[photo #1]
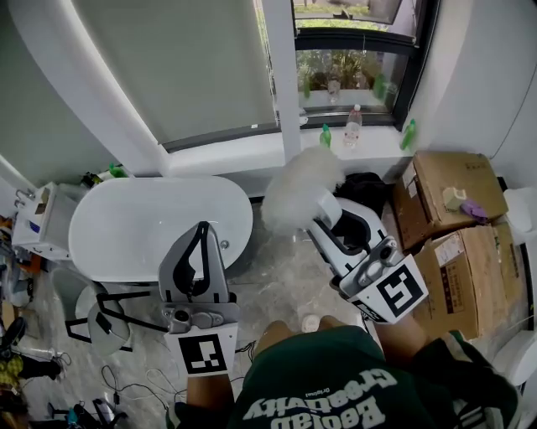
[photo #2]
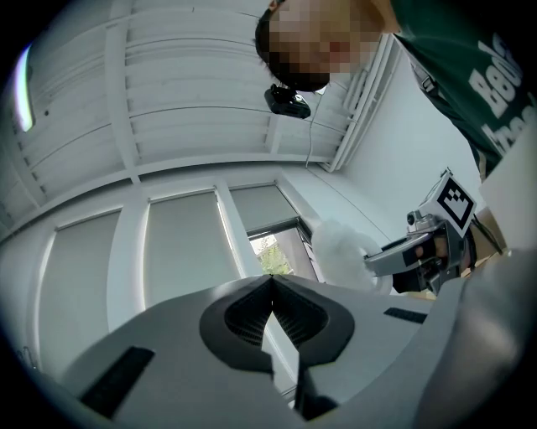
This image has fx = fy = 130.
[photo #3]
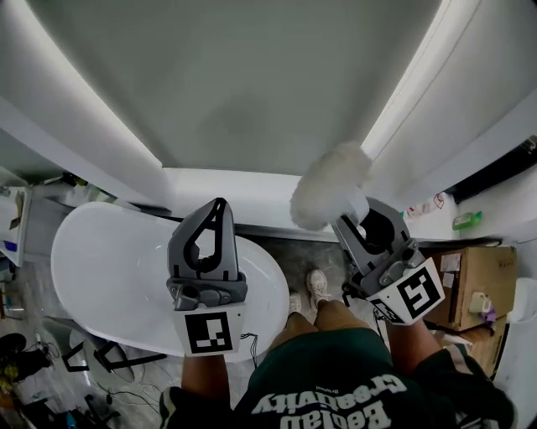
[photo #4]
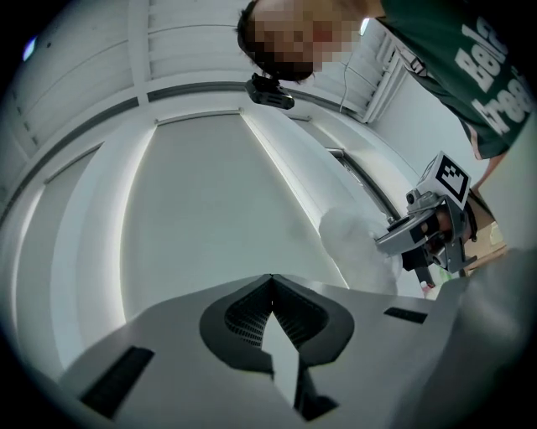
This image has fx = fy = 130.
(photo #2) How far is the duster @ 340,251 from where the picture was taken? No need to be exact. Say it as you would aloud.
sixteen centimetres
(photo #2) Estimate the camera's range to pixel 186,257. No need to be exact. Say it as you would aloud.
eighty-seven centimetres
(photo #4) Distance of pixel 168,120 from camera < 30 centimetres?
no
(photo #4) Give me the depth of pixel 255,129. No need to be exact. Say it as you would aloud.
seventy-eight centimetres
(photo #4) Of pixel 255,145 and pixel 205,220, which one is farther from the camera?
pixel 255,145
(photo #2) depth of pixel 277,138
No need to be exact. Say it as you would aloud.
one hundred forty-five centimetres
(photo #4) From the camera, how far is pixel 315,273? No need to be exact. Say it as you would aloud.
thirty-eight centimetres
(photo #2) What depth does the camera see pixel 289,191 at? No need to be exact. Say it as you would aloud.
one hundred fifty-eight centimetres
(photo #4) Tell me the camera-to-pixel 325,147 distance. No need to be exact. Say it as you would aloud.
ninety-seven centimetres
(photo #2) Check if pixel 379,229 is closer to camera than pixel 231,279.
no
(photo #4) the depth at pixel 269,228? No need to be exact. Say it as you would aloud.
forty-four centimetres
